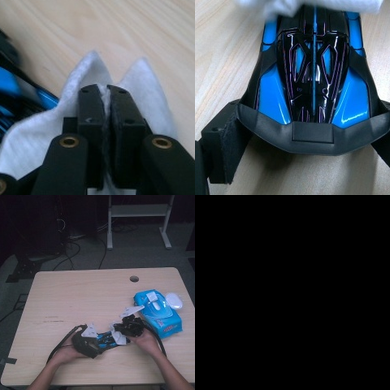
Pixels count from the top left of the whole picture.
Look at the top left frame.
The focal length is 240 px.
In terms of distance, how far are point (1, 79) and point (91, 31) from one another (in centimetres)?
8.2

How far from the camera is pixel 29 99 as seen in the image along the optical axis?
123 mm

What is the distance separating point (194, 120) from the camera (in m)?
0.145

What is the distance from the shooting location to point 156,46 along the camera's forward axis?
0.171 m

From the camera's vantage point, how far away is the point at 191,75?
0.160 meters

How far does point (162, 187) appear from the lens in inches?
2.23

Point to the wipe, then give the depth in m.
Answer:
[37,142], 0.092 m

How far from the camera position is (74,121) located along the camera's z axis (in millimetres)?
86

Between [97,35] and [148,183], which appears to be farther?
[97,35]

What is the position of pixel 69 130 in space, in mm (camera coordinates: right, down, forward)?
(-10, 11, 81)

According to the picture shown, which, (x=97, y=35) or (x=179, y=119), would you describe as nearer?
(x=179, y=119)

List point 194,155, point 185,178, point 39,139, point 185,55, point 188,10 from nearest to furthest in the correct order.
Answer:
1. point 185,178
2. point 39,139
3. point 194,155
4. point 185,55
5. point 188,10

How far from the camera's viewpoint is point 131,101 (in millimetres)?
88

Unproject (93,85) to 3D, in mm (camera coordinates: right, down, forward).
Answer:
(-2, -5, 100)

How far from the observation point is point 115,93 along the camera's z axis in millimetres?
95

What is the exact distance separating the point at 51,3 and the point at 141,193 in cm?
17.1

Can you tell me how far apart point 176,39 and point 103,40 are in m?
0.052

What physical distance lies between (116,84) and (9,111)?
6.7 cm
